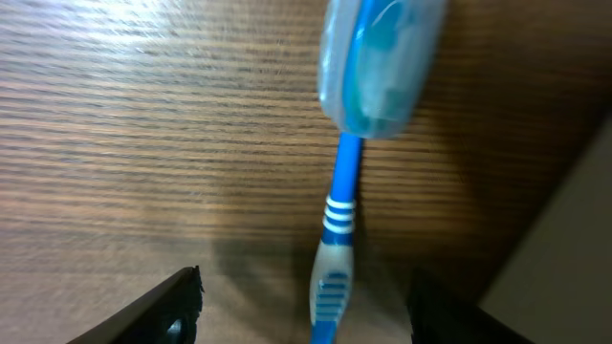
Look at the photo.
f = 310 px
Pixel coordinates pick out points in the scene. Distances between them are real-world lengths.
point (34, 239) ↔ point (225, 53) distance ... 9.3cm
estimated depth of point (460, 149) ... 8.9cm
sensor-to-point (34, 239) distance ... 10.4cm
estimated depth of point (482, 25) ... 7.3cm
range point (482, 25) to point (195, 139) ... 7.9cm
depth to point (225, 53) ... 7.8cm
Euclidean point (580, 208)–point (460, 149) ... 3.7cm
